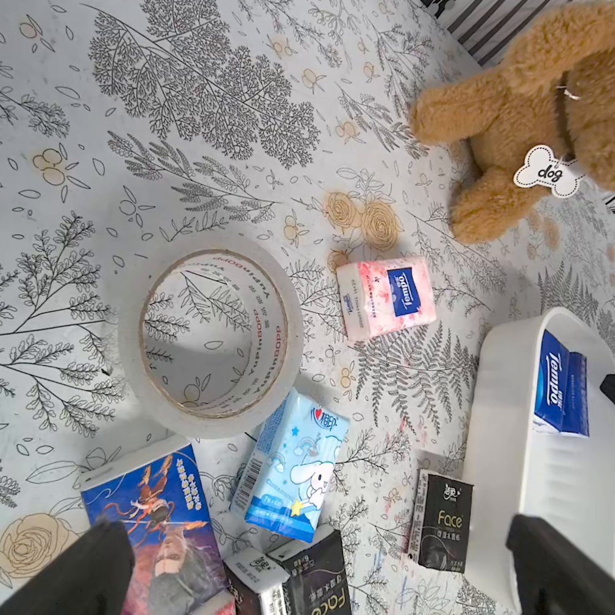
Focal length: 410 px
> Along the gripper's pointing direction, would the white storage box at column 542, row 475 lie beyond a 11 centimeters advance? Reply YES or NO.
YES.
> Does the white storage box lie on the left-hand or right-hand side of the gripper? Tell me briefly.
Right, judging by the image.
> Tell me if the tool tip is pointed at the tape roll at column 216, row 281 with no more than 4.8 centimeters of miss. Reply YES or NO.
NO.
> What advance is still needed to bring the fingertips level with the tape roll? (Unit: cm) Tell me briefly.
Still 17.3 centimeters.
